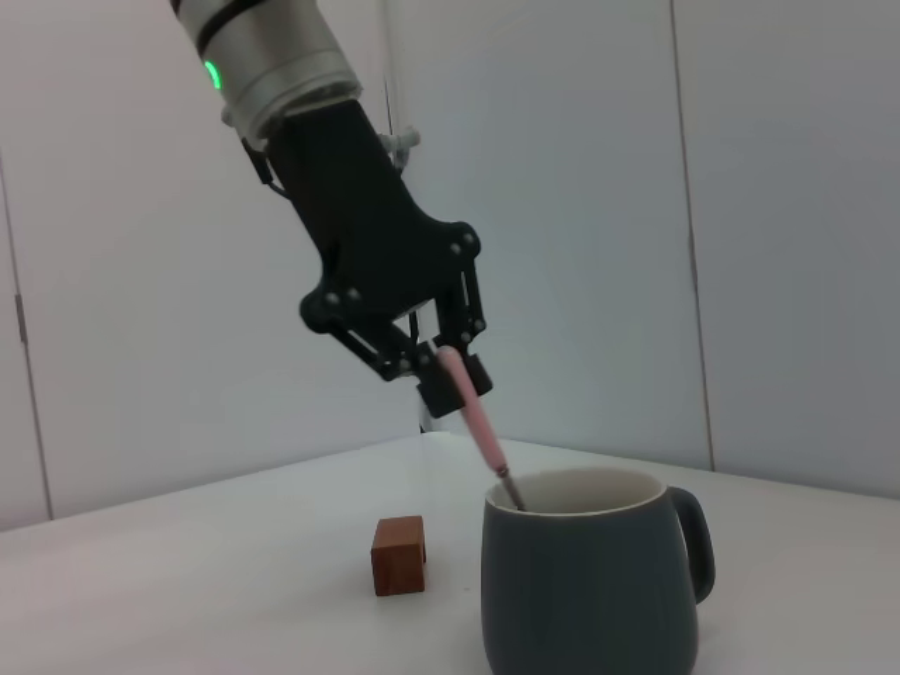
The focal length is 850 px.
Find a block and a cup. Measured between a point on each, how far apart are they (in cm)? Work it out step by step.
Block: at (398, 547), depth: about 49.8 cm
Cup: at (598, 575), depth: about 31.7 cm
Difference in the image plane: about 9.3 cm
Depth difference = 49.8 - 31.7 = 18.1 cm
Total distance = sqrt(difference in the image plane^2 + depth difference^2) = sqrt(9.3^2 + 18.1^2) = 20.3 cm
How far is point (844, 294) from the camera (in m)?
0.60
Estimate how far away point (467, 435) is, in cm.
97.4
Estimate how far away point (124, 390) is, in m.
0.83
